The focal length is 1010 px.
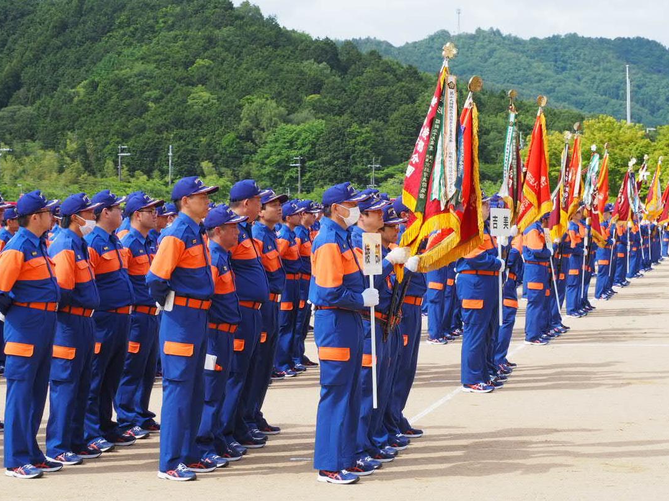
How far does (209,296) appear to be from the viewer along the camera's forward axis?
795 cm

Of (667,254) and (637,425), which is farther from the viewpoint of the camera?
(667,254)

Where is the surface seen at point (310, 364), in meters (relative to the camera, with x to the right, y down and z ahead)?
(-0.35, 1.64, 14.43)

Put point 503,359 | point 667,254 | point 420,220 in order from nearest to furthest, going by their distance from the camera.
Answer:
point 420,220, point 503,359, point 667,254

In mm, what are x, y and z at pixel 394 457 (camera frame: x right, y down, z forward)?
(511, 1777, 8617)

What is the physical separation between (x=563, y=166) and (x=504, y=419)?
9.03 m

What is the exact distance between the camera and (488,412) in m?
10.7

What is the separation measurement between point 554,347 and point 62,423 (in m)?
9.82

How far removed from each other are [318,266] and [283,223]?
741 centimetres

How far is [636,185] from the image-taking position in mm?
34883

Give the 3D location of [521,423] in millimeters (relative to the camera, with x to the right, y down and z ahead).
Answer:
(1875, 1744, 10070)

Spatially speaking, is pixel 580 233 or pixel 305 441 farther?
pixel 580 233

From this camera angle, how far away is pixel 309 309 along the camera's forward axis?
15.0m

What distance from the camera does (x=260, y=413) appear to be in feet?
31.7

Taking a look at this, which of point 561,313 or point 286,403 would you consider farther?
point 561,313

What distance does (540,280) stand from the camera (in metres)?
16.0

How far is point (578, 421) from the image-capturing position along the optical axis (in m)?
10.2

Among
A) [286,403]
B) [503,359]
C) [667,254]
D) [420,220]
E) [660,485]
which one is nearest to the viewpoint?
[660,485]

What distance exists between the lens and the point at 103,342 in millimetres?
9203

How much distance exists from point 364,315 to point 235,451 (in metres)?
1.65

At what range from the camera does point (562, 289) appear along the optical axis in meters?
19.5

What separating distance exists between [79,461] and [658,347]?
10.6 meters

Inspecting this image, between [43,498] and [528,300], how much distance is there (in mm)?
10551
